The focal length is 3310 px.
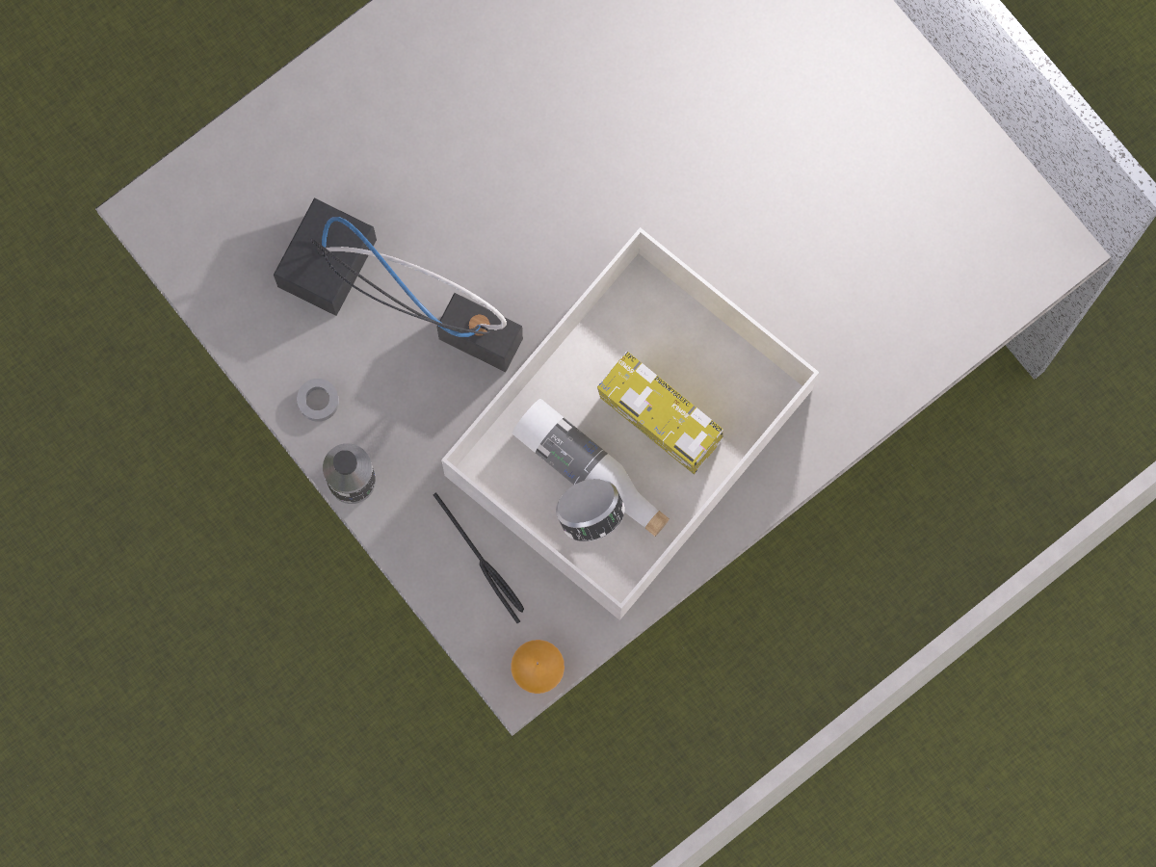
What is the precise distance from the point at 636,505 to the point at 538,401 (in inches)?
7.39

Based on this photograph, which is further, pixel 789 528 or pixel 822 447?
pixel 789 528

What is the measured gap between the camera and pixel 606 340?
4400 millimetres

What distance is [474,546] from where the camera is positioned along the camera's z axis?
4.347 metres

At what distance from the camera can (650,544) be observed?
171.27 inches

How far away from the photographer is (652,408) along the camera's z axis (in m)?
4.276

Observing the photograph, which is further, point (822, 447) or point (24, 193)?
point (24, 193)

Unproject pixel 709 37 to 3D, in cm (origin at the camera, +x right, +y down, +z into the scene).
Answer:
(17.8, -53.6, 448.0)

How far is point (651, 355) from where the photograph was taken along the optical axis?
439.6 centimetres

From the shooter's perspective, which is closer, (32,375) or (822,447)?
(822,447)

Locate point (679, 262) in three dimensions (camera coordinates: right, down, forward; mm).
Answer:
(132, -222, 4299)

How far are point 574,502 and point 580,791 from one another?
3.050 ft

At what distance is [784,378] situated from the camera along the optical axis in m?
4.392

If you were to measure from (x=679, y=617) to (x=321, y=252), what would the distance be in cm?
106.4

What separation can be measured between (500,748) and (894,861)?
627mm

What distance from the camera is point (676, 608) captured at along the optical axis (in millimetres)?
5127

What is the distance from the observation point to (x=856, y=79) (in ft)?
14.665
